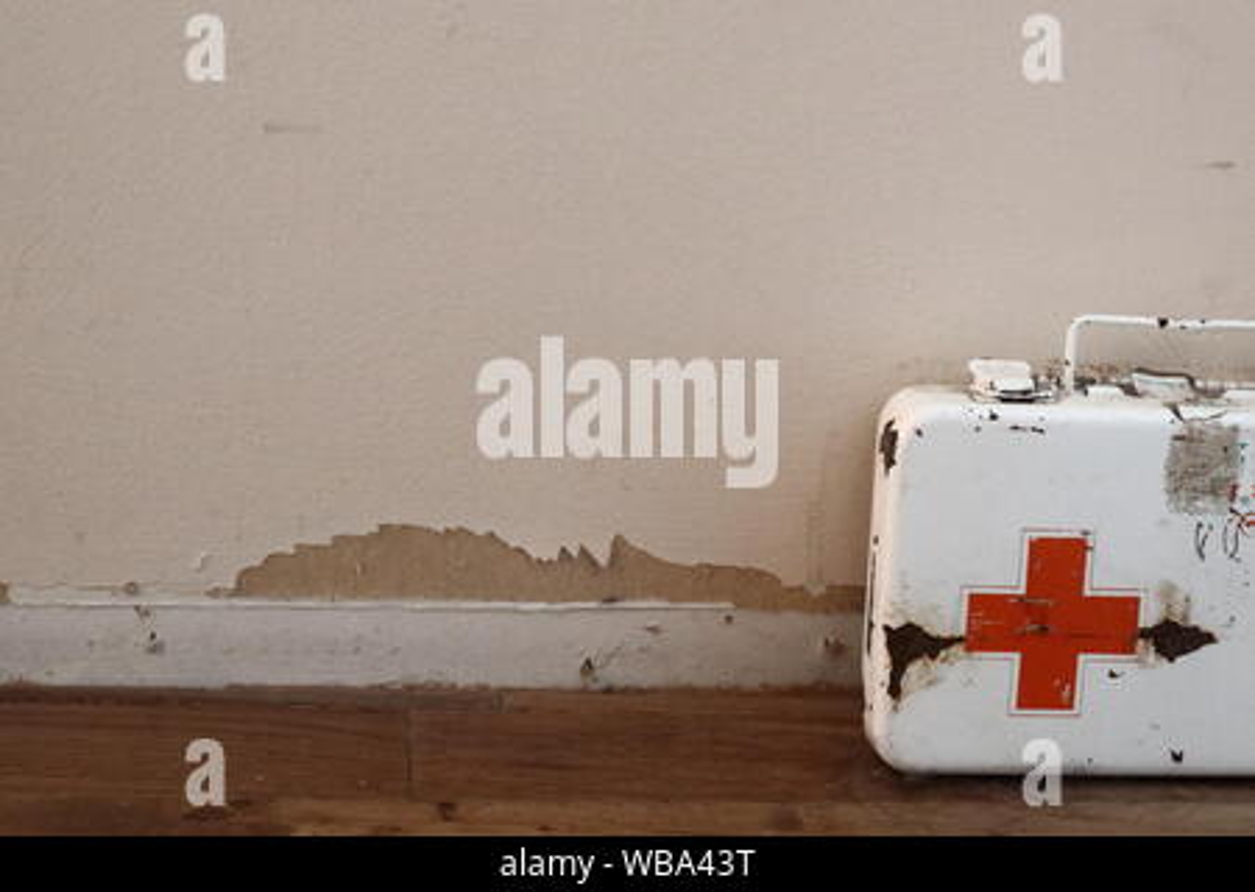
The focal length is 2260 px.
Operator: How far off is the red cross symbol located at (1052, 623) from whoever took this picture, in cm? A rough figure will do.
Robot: Maybe 116 cm.
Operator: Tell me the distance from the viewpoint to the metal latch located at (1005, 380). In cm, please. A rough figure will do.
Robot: I'd estimate 116 cm.
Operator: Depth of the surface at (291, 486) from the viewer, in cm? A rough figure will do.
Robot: It's about 126 cm away.
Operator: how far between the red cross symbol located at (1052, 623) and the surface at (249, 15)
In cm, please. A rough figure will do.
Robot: The distance is about 53 cm.
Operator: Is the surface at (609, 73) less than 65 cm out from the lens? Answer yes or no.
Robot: No
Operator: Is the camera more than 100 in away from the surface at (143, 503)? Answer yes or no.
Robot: No
